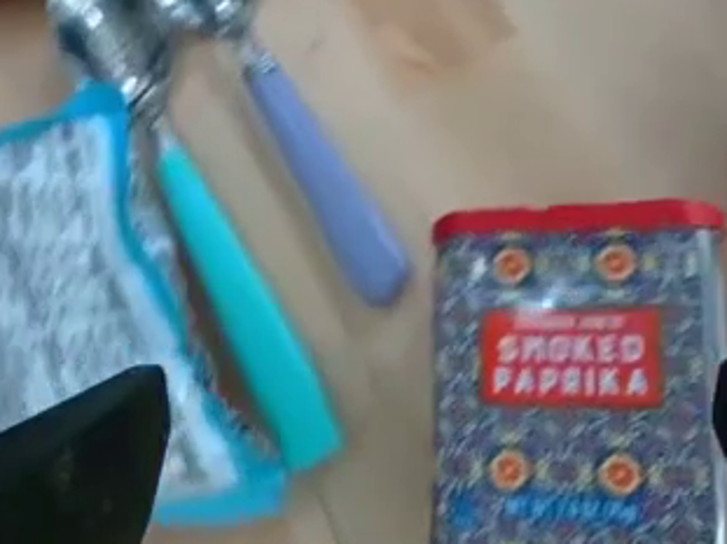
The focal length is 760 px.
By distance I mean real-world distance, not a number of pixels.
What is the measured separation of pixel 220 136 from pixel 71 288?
0.256 feet

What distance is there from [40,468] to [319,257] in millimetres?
161

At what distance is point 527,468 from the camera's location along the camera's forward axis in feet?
0.518

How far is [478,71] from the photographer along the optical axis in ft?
0.775

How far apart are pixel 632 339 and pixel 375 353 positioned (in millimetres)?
82

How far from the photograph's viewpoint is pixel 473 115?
233 millimetres

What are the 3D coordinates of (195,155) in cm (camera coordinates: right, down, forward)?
(-5.6, -3.9, 25.7)

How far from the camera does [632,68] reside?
22.2cm

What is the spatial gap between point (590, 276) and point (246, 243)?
0.382 ft

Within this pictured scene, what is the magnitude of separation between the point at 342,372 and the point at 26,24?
7.49 inches

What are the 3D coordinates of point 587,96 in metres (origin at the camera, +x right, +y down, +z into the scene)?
(0.067, -0.052, 0.224)

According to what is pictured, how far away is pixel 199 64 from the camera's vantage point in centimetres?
26.7

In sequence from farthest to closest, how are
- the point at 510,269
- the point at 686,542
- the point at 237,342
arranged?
the point at 237,342
the point at 510,269
the point at 686,542

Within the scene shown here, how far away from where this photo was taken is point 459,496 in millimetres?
160

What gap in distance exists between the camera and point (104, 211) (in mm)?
224

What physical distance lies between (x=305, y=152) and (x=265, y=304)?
5.1cm

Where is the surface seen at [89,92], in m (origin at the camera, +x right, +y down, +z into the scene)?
(-0.086, -0.057, 0.243)

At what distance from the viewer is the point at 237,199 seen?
0.812 ft

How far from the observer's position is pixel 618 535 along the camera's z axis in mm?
148

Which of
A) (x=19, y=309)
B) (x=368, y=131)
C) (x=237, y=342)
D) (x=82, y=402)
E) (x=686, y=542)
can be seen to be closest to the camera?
(x=82, y=402)

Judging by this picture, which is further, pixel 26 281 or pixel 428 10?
pixel 428 10

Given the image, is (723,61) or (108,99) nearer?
(723,61)

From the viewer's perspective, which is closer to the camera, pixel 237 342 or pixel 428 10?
pixel 237 342
